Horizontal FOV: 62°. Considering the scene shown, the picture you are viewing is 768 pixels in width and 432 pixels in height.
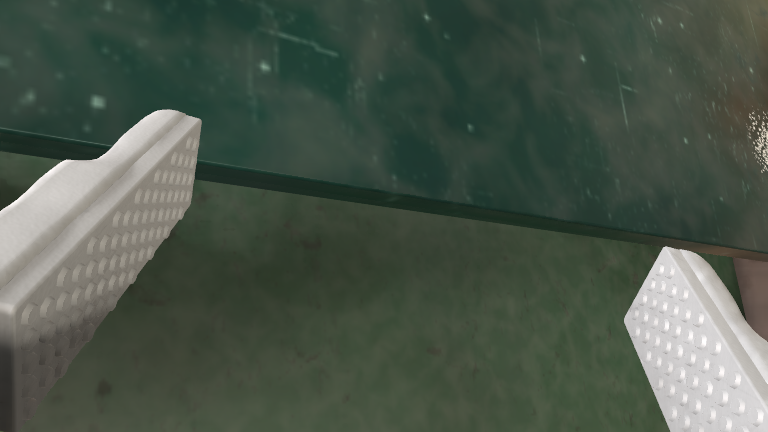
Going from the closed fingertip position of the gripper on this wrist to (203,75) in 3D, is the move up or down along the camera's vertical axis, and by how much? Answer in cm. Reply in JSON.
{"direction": "up", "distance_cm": 6.4}

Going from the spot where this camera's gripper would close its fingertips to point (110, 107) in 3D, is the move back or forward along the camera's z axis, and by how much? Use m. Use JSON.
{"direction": "forward", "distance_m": 0.110}

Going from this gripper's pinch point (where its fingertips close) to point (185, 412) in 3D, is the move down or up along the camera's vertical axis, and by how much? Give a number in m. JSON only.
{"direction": "down", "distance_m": 0.291}

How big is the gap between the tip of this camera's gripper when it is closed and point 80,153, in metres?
0.171

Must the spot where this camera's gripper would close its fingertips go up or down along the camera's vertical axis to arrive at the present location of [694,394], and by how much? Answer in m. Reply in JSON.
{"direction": "down", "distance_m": 0.031}

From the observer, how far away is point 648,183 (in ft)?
1.500

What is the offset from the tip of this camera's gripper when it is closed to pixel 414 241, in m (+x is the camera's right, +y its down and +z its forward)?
(0.052, 0.049, 1.149)

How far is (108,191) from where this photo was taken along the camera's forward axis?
0.104 metres

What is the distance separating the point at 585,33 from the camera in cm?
46.5

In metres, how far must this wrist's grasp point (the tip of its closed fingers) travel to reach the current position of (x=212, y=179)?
0.170

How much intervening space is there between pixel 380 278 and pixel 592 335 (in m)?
0.600

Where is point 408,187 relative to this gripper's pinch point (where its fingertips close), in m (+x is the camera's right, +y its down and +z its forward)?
(0.004, -0.017, 0.185)

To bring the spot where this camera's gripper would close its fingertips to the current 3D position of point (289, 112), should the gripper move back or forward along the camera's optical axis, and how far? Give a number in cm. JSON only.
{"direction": "forward", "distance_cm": 15.7}

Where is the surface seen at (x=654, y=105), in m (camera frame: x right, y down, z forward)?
(0.207, -0.084, 0.492)

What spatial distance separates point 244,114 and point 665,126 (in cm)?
34.5

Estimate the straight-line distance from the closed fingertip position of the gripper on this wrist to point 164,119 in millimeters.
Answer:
60

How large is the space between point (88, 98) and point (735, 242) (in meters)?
0.468

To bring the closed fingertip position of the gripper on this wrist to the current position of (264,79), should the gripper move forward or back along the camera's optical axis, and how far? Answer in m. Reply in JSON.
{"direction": "forward", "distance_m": 0.154}

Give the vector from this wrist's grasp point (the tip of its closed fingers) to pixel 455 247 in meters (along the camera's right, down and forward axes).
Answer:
(0.141, 0.064, 1.206)

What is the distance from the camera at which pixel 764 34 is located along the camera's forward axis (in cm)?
65.1
